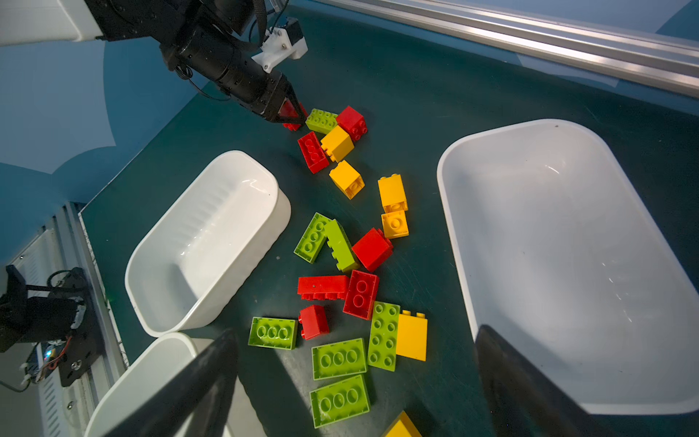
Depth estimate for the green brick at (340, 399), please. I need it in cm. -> Around 27.1 cm
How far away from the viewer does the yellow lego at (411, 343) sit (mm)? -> Around 266 mm
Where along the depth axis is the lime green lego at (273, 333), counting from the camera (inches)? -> Around 12.6 in
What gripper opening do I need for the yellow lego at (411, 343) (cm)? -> Around 3.1 cm
